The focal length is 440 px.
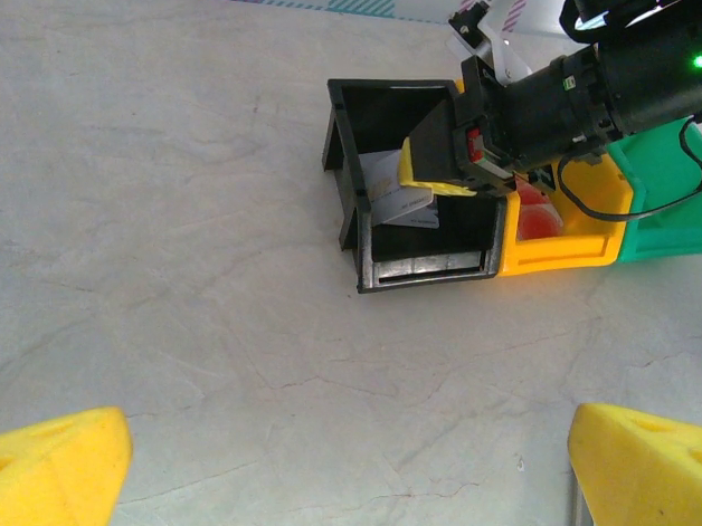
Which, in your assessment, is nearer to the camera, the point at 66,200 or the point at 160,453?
the point at 160,453

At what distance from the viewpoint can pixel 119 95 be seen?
0.433 metres

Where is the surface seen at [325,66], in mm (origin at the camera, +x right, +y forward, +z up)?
(-29, 507, 228)

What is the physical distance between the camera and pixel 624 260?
0.400 metres

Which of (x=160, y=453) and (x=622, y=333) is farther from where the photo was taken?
(x=622, y=333)

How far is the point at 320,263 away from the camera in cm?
37.8

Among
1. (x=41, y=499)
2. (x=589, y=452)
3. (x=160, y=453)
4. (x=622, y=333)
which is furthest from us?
(x=622, y=333)

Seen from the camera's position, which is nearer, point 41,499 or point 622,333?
point 41,499

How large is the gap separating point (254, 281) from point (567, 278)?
28.9 centimetres

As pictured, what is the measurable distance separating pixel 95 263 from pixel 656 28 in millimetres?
395

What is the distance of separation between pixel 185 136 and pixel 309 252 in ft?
0.568

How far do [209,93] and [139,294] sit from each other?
0.234 metres

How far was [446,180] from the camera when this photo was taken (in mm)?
298

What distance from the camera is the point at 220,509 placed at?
278 mm

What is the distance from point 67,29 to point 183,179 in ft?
0.803

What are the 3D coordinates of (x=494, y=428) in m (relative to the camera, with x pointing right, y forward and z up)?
(0.109, 0.334, -0.126)

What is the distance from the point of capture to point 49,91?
0.422m

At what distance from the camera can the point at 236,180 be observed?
40.6cm

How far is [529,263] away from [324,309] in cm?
17.8

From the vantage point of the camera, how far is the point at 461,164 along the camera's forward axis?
26.7 centimetres

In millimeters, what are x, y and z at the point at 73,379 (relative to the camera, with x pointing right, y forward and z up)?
(-194, 300, -81)

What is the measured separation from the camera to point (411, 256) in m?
0.338

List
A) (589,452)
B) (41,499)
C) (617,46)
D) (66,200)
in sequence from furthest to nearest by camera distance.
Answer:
(66,200) > (617,46) > (589,452) > (41,499)
